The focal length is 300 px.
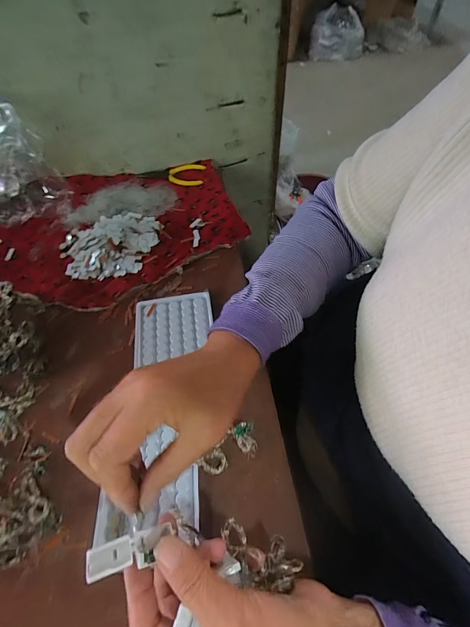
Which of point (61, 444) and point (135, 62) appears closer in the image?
point (61, 444)

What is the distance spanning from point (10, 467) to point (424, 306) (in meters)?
0.414

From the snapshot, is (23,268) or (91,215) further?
(91,215)

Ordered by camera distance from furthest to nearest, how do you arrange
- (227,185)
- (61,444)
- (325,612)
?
1. (227,185)
2. (61,444)
3. (325,612)

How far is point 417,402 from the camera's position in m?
0.219

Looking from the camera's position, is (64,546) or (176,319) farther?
(176,319)

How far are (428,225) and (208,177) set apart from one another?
1.298 ft

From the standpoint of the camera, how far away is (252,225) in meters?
0.710

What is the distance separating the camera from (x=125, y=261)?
1.434 ft

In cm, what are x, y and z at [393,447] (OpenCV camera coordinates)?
(12.3, 10.4, 23.7)

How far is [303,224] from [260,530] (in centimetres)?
29.8

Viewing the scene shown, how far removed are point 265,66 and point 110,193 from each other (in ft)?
1.055

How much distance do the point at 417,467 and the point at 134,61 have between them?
0.585 meters

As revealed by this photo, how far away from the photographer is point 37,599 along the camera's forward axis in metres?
0.262

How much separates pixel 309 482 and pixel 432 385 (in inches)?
10.19

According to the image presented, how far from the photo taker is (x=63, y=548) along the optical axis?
0.919ft

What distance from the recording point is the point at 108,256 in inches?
17.23

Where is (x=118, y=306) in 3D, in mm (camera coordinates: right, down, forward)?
(-154, -9, 405)

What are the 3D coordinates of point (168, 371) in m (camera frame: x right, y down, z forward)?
(-0.045, 0.039, 0.204)

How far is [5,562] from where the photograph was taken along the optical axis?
0.271m

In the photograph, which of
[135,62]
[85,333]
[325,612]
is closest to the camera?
[325,612]

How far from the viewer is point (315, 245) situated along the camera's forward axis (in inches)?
12.45

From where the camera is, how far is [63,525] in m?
0.287
